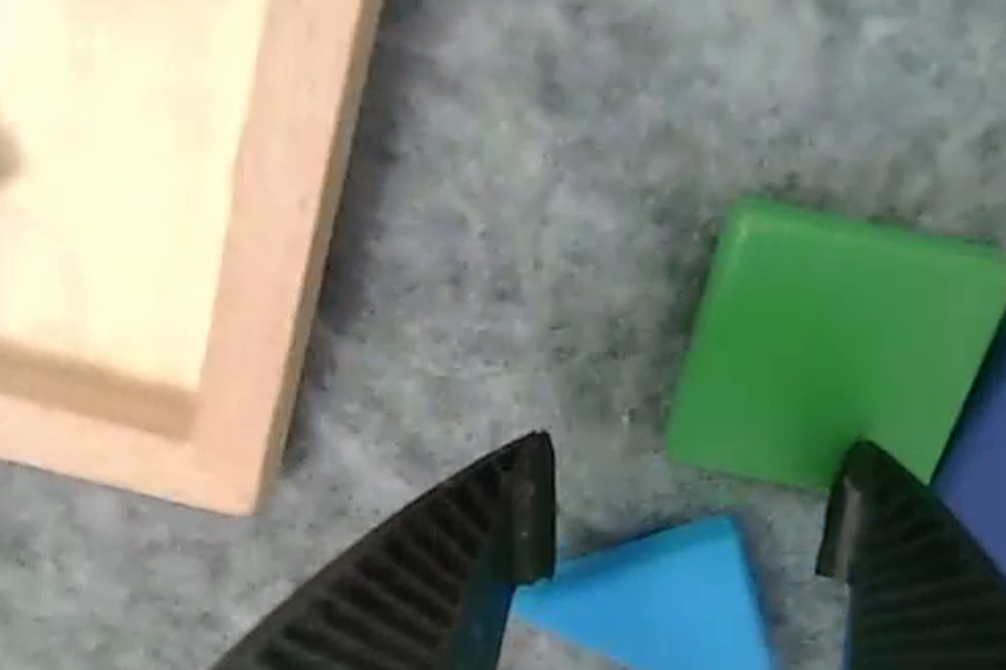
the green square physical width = 3.4 cm
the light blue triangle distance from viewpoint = 13.1 cm
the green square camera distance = 11.3 cm
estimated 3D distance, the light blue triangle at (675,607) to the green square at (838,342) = 4.6 cm
